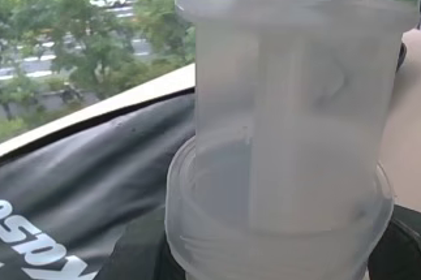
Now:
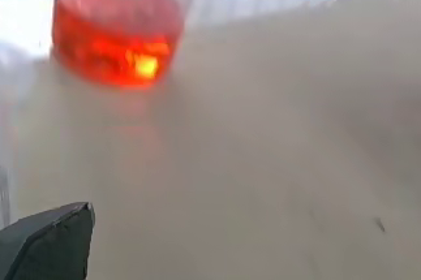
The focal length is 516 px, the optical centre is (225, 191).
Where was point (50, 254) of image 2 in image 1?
on the gripper
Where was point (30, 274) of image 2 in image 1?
on the gripper
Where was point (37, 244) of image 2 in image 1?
on the gripper
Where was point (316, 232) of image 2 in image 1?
out of view
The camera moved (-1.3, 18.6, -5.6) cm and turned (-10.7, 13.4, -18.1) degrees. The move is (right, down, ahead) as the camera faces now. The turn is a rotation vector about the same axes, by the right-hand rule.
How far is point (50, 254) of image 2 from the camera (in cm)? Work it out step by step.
In image 1: it moves with the camera, so can't triangulate
Depth by eye ≈ 7.9 cm
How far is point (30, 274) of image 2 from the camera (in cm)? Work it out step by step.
In image 1: it moves with the camera, so can't triangulate
Depth by eye ≈ 7.1 cm
